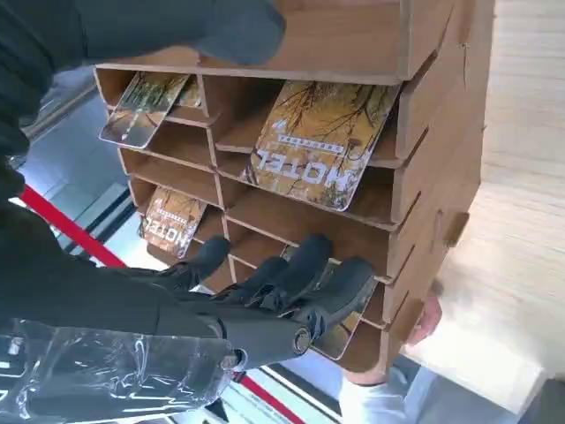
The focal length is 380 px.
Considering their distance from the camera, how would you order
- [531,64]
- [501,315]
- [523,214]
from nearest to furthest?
[531,64] → [523,214] → [501,315]

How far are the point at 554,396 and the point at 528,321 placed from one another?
8.1 centimetres

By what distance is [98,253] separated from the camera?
3.438 feet

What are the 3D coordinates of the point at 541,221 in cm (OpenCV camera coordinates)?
(14.4, 0.5, 21.2)

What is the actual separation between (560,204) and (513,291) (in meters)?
0.103

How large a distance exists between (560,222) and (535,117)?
6.8cm

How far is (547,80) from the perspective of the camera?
158 millimetres

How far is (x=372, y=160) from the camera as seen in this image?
122mm

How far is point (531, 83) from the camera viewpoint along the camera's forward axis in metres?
0.163

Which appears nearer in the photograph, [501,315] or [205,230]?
[205,230]

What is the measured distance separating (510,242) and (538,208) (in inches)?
1.53

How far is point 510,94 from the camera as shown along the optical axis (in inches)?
6.73

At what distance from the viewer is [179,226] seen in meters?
0.230

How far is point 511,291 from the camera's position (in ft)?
0.909

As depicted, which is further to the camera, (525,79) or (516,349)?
(516,349)

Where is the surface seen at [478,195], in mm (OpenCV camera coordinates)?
(115, -10, 224)

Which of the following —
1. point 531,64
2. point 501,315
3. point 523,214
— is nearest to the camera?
point 531,64

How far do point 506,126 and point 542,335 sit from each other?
0.660 ft

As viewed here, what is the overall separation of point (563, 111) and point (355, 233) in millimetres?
104

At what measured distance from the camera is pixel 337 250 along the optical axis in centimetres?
16.3

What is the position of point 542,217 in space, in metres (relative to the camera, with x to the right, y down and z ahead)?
(0.144, 0.003, 0.210)

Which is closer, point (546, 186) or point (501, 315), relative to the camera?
point (546, 186)

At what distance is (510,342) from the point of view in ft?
1.097
